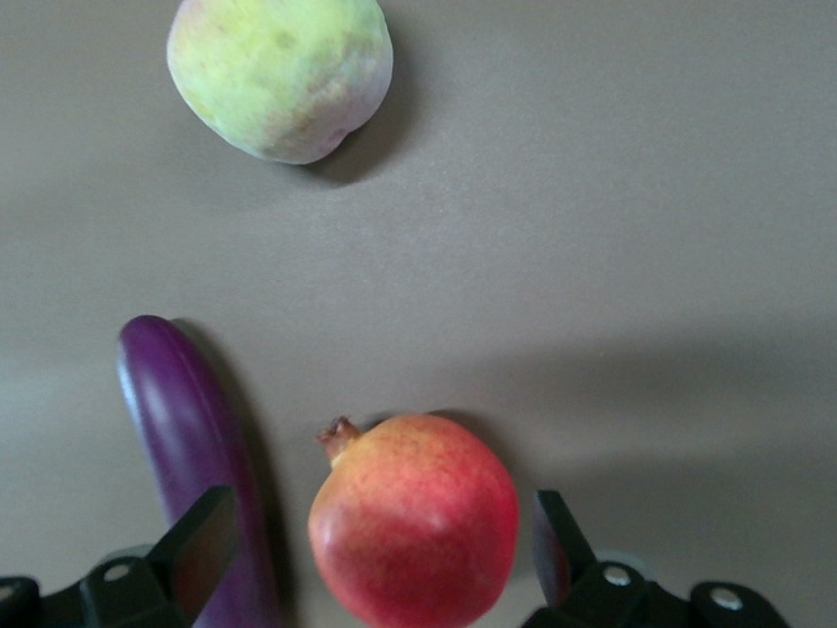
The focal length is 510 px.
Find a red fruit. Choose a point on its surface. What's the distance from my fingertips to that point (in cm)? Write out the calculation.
Where the fingertips would meet: pixel (388, 500), depth ≈ 16.4 cm
Red fruit: pixel (413, 516), depth ≈ 16.3 cm
Forward = object depth − fingertip depth = 16.3 − 16.4 = -0.1 cm
Right of the fingertips ≈ 0.8 cm
Down from the fingertips ≈ 0.5 cm
Total distance = √(forward² + right² + down²) = √((-0.1)² + 0.8² + 0.5²) = 0.9 cm
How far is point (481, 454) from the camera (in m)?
0.187
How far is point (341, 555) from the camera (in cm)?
16.6
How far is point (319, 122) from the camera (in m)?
0.183
